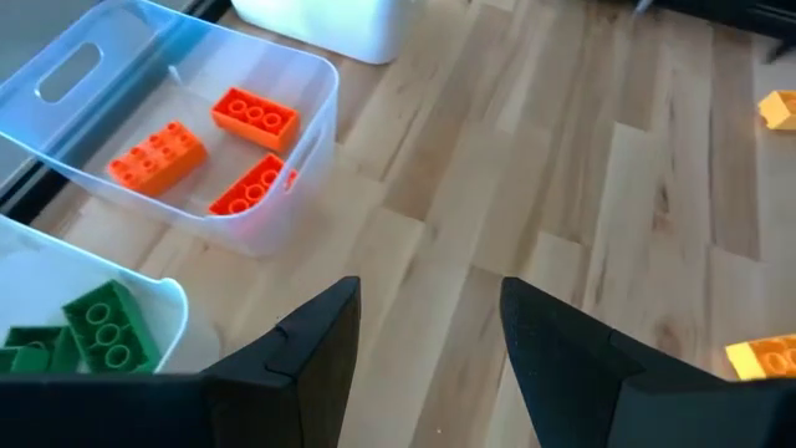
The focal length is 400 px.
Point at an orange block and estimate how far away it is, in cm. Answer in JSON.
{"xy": [164, 157], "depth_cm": 30.5}
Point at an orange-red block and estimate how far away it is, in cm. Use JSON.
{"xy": [246, 191], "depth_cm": 29.5}
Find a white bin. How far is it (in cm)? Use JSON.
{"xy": [51, 271], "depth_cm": 28.2}
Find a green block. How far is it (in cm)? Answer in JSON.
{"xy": [117, 347], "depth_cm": 24.1}
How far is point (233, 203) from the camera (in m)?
0.292
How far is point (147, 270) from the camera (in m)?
0.292
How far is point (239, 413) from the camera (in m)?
0.041
